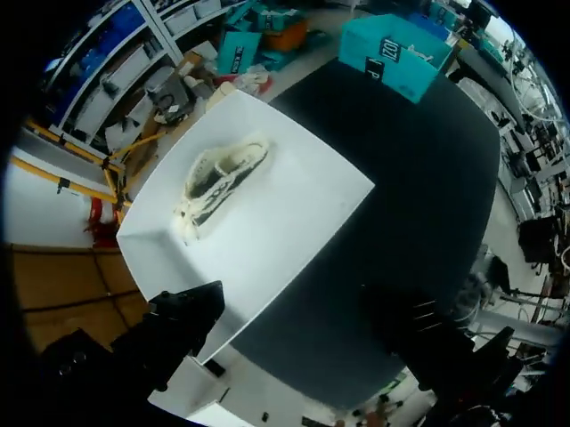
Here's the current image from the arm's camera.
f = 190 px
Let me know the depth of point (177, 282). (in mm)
337
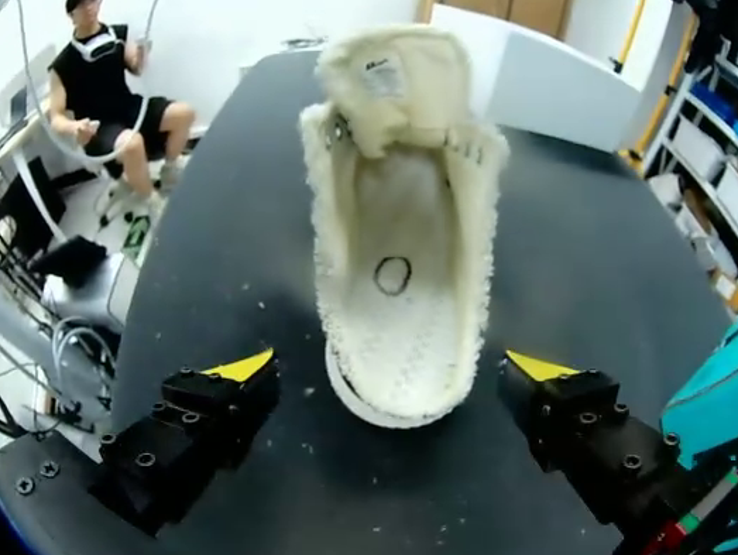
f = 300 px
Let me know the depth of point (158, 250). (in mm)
195
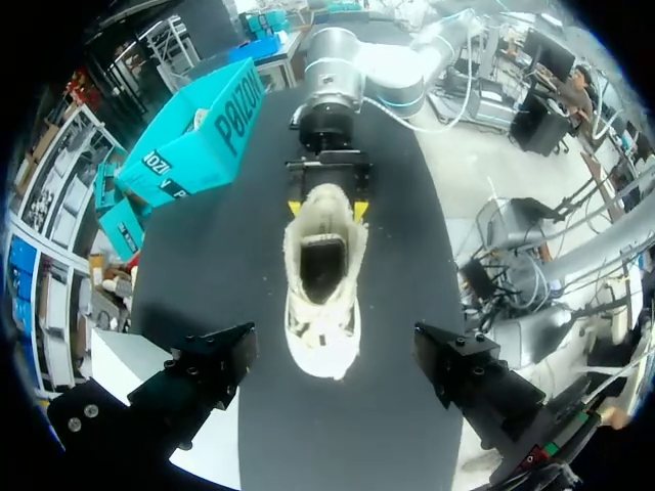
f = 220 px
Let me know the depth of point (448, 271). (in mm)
294
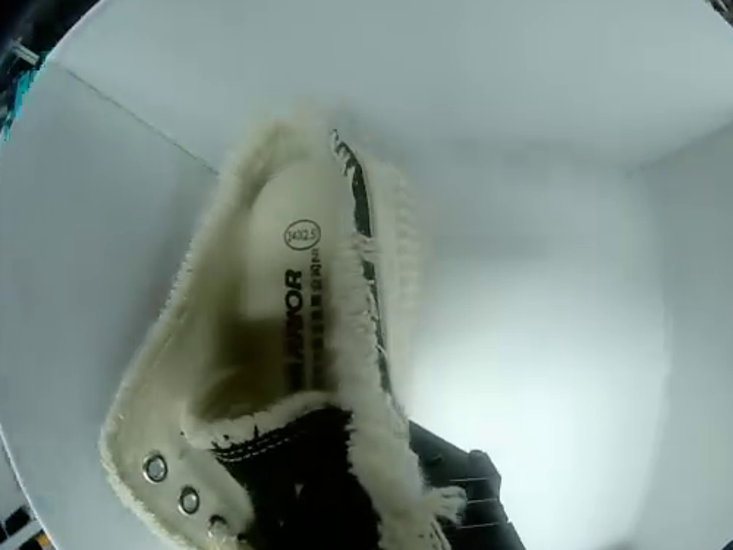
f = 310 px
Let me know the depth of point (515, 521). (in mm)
134
